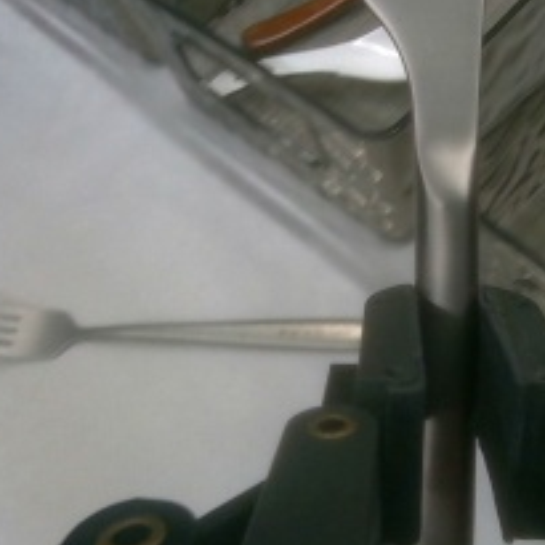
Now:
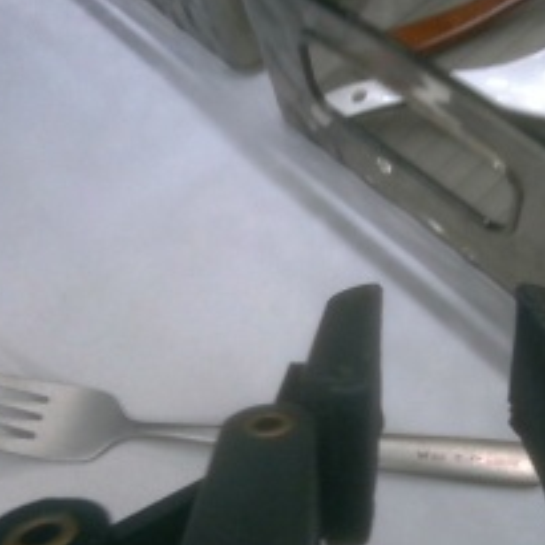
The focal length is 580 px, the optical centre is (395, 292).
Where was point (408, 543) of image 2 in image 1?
[273, 392]
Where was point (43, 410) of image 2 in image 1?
[18, 326]
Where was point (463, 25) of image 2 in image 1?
[323, 12]
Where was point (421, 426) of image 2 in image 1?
[283, 312]
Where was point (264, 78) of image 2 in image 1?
[167, 70]
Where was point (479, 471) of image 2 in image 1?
[324, 341]
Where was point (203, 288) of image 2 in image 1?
[129, 231]
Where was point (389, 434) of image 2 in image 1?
[258, 320]
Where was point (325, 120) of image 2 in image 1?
[212, 100]
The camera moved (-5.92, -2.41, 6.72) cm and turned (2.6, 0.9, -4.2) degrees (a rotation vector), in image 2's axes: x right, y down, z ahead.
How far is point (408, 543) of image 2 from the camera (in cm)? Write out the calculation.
Match in image 1: (273, 392)
Lens distortion: small
With the camera's turn undone = (273, 392) rotated by (-2.6, -0.9, 4.2) degrees = (254, 410)
Shift in x = 254 - 408 = -154 px
Pixels from centre = 254 - 395 = -141 px
Depth = (focal length * move right - pixels from centre * move ahead) / shift = (580 * (-5.92) - (-141) * 6.72) / (-154) = (-3433.6 - (-947.52)) / (-154) = -2486.08 / (-154) = 16.1 cm
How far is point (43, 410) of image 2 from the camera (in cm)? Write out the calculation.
Match in image 1: (18, 326)
Lens distortion: small
With the camera's turn undone = (18, 326) rotated by (-2.6, -0.9, 4.2) degrees = (1, 325)
Shift in y = 325 - 410 = -85 px
Pixels from centre = 325 - 292 = 33 px
Depth = (focal length * move down - pixels from centre * move ahead) / shift = (580 * (-2.41) - 33 * 6.72) / (-85) = (-1397.8 - 221.76) / (-85) = -1619.56 / (-85) = 19.1 cm
